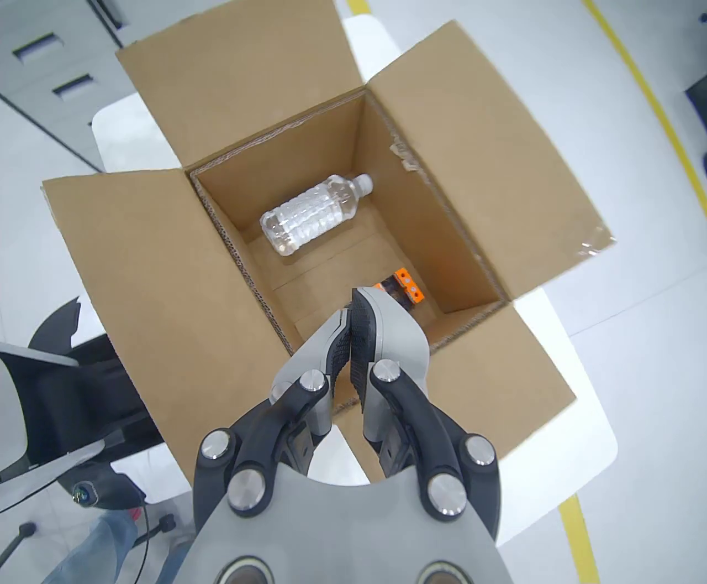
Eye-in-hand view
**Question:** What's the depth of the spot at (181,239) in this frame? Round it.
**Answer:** 0.26 metres

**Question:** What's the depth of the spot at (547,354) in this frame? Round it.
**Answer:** 0.28 metres

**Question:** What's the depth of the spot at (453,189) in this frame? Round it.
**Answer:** 0.29 metres

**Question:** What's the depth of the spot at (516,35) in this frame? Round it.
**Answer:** 1.32 metres

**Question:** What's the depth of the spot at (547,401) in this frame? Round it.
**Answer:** 0.27 metres

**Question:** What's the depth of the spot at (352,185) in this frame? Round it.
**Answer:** 0.42 metres

